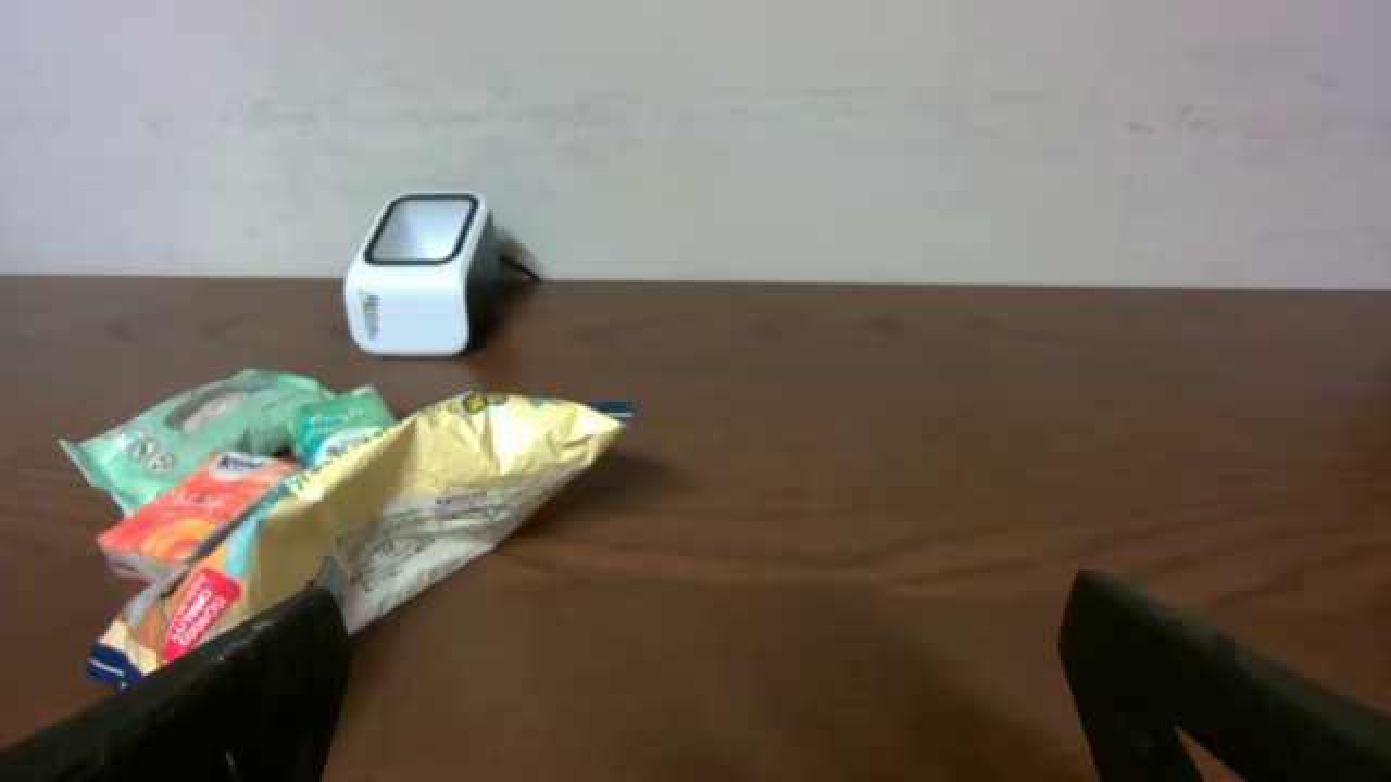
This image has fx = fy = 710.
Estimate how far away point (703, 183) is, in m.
0.573
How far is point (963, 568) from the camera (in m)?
0.322
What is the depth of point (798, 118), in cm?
54.2
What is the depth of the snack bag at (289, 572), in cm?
27.7
